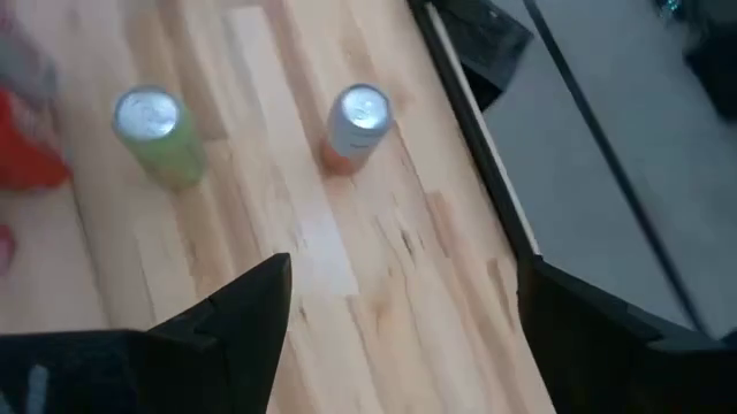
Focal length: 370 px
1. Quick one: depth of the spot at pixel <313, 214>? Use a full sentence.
From the viewpoint of this photo, the spot at pixel <313, 214> is 46.7 cm away.
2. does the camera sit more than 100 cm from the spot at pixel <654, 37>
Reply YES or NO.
YES
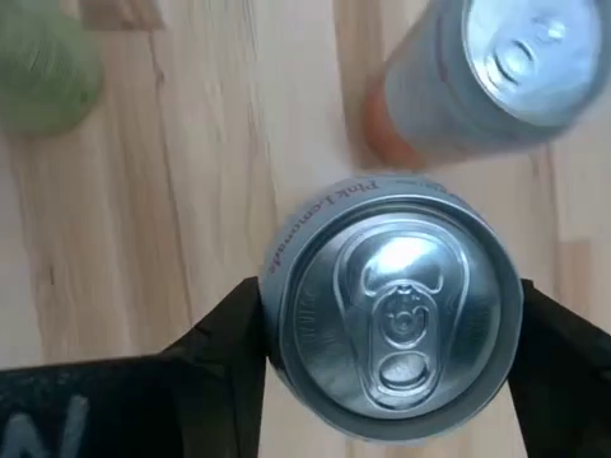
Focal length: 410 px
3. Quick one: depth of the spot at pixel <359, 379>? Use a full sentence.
From the viewpoint of this photo, the spot at pixel <359, 379> is 8.7 cm away.
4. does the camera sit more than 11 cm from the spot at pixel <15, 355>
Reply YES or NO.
YES
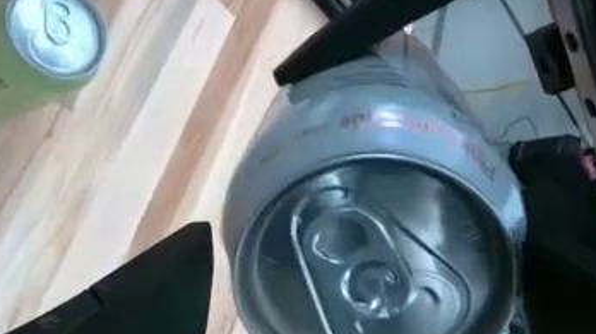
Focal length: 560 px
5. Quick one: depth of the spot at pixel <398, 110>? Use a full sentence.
From the viewpoint of this photo, the spot at pixel <398, 110> is 10.3 cm away.
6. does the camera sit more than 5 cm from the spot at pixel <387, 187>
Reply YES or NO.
YES
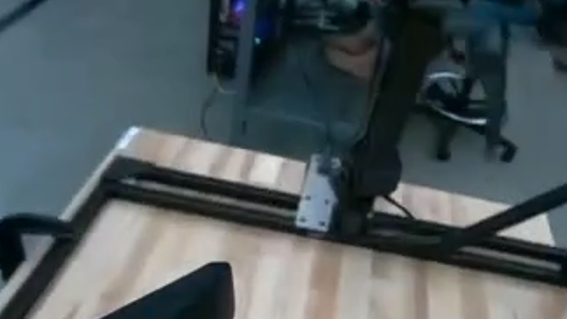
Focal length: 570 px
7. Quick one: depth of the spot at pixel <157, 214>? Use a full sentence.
From the viewpoint of this photo, the spot at pixel <157, 214> is 90.4 cm away.
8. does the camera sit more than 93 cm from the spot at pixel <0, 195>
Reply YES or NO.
YES
